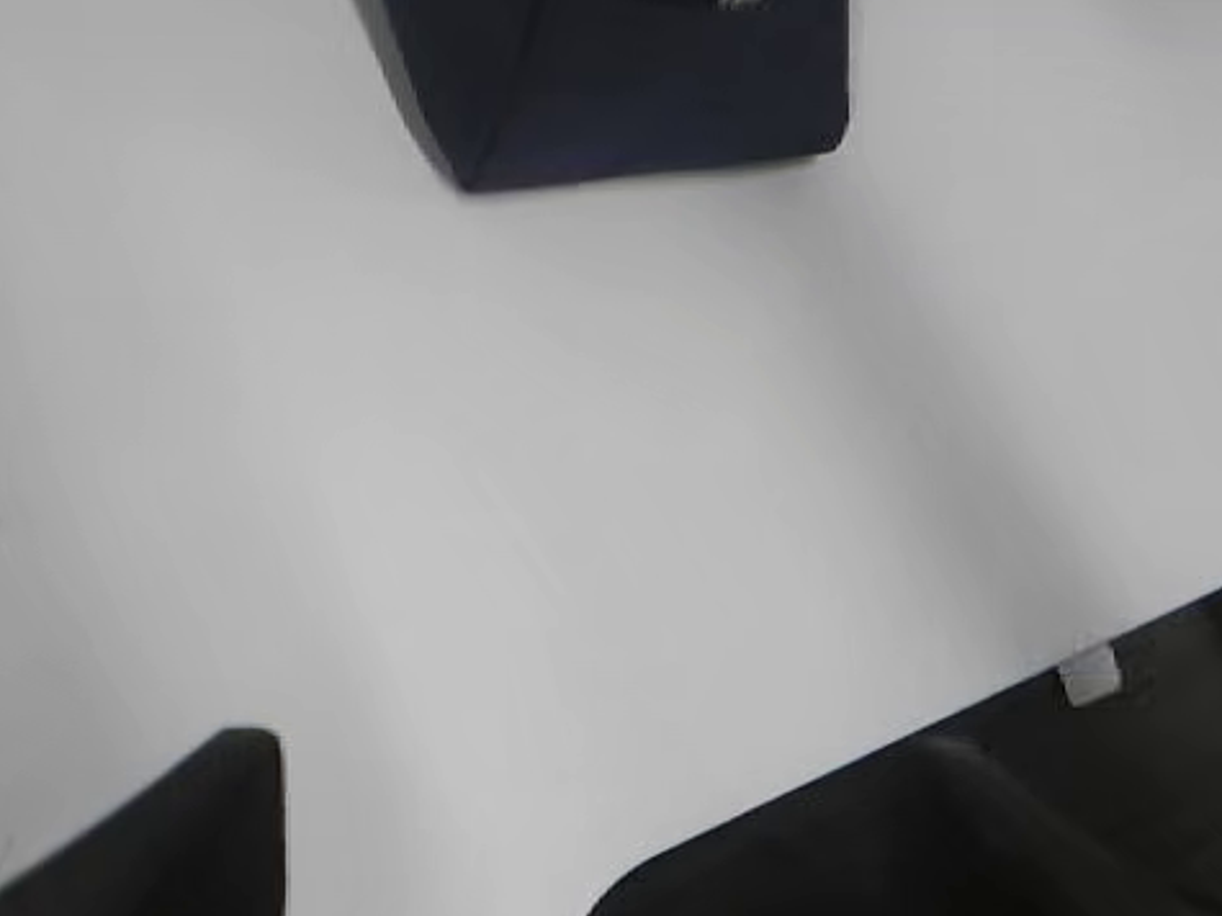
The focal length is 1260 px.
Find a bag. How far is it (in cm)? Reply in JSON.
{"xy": [554, 73], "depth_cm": 36.1}
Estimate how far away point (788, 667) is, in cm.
37.5
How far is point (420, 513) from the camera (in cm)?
37.5
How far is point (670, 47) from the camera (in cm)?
36.2
